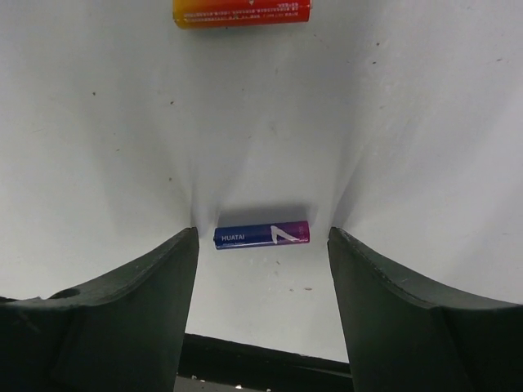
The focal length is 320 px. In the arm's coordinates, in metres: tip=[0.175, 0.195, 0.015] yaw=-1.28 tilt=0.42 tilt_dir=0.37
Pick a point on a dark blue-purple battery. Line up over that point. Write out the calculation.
Dark blue-purple battery: pixel (273, 234)
Where the gripper would land: (262, 234)
Offset right in the picture ≈ 0.005 m
Offset up in the picture ≈ 0.003 m
Picture right, in the arm's axes = (cos(yaw), sin(yaw)) = (cos(-1.28), sin(-1.28)) = (0.287, -0.958)
Picture up, in the arm's axes = (-sin(yaw), cos(yaw)) = (0.958, 0.287)
Move = offset right × picture right + offset up × picture up = 0.005 × (0.287, -0.958) + 0.003 × (0.958, 0.287) = (0.004, -0.004) m
New position = tip + move = (0.175, 0.195) + (0.004, -0.004) = (0.179, 0.191) m
Distance to move = √(0.004² + (-0.004)²) = 0.006 m
Lined up before moving (within 0.02 m)? 0.006 < 0.02, so yes
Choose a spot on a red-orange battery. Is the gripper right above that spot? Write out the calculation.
Red-orange battery: pixel (193, 14)
Where the gripper would land: (262, 234)
Offset right in the picture ≈ -0.020 m
Offset up in the picture ≈ 0.090 m
Picture right, in the arm's axes = (cos(yaw), sin(yaw)) = (cos(-1.28), sin(-1.28)) = (0.287, -0.958)
Picture up, in the arm's axes = (-sin(yaw), cos(yaw)) = (0.958, 0.287)
Move = offset right × picture right + offset up × picture up = -0.020 × (0.287, -0.958) + 0.090 × (0.958, 0.287) = (0.080, 0.045) m
New position = tip + move = (0.175, 0.195) + (0.080, 0.045) = (0.255, 0.240) m
Distance to move = √(0.080² + 0.045²) = 0.092 m
Lined up (within 0.02 m)? 0.092 ≥ 0.02, so no
